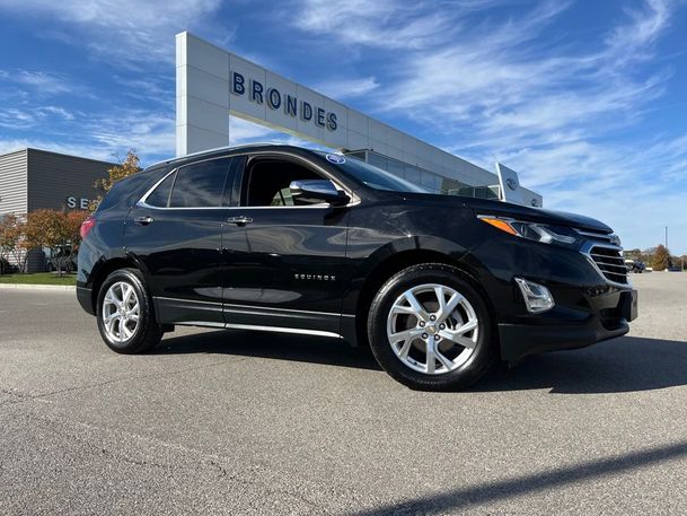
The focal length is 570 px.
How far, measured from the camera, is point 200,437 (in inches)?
123

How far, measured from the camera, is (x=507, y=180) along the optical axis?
34814 millimetres

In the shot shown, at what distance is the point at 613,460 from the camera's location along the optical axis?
9.06 ft

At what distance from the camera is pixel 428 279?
3967 millimetres

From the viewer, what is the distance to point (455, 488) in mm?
2463

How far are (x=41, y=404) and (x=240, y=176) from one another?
2397mm

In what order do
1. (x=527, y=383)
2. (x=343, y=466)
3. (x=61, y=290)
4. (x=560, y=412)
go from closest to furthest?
(x=343, y=466) < (x=560, y=412) < (x=527, y=383) < (x=61, y=290)

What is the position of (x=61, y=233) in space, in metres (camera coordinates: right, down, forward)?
(-14.60, -1.29, 29.34)

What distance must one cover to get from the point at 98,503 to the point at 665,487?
242cm

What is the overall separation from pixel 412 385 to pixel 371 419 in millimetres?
647

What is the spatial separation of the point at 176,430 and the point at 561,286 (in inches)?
101

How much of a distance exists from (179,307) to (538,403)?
10.3ft

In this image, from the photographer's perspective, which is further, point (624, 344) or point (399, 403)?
point (624, 344)

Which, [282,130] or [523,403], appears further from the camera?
[282,130]

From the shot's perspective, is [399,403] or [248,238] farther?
[248,238]

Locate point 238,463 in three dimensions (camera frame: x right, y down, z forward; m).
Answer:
(-0.51, 1.00, 2.75)

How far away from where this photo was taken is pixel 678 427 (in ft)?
10.7

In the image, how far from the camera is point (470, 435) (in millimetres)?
3122

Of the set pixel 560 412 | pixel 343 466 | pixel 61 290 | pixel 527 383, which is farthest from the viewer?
pixel 61 290

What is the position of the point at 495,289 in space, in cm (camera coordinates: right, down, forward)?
(102, 21, 379)

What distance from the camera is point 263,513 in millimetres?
2251

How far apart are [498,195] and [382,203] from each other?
90.9ft

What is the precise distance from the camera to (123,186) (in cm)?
590
